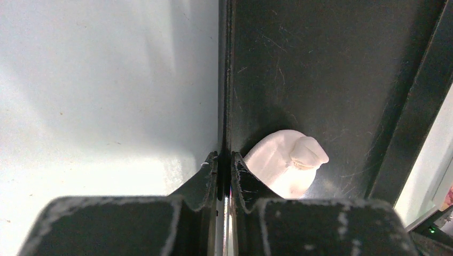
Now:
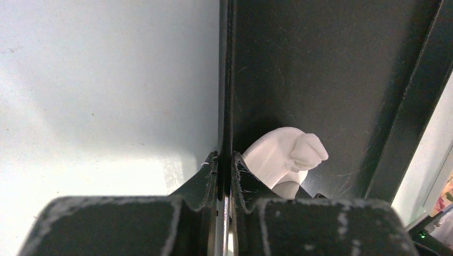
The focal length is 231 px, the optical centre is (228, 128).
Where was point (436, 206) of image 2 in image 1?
[446, 200]
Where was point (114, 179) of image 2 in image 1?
[92, 180]
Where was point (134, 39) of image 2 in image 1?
[101, 31]
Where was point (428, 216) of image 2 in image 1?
[438, 211]
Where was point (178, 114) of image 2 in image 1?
[157, 111]
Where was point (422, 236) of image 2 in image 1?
[432, 231]
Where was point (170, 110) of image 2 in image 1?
[148, 107]
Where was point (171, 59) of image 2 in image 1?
[144, 52]
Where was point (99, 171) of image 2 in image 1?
[75, 172]
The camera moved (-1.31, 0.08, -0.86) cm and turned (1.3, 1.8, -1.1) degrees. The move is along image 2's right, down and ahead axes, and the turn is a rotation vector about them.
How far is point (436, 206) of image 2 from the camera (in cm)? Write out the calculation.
Same point in image 1: (446, 200)
Lens distortion: small
Corrected for the turn = (446, 200) rotated by (-1.3, -1.8, 1.1) degrees = (433, 208)
Shift in x = 433 - 436 = -3 px, too small to triangulate
Estimated depth ≈ 47.3 cm
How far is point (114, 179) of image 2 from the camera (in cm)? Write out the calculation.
Same point in image 1: (92, 180)
Lens distortion: small
Corrected for the turn = (92, 180) rotated by (-1.3, -1.8, 1.1) degrees = (80, 184)
Shift in x = 80 - 114 = -34 px
Pixels from centre = 80 - 228 = -148 px
Depth = (focal length * move right - pixels from centre * move ahead) / shift = (231 * (-1.31) - (-148) * (-0.86)) / (-34) = (-302.61 - 127.28) / (-34) = -429.89 / (-34) = 12.6 cm
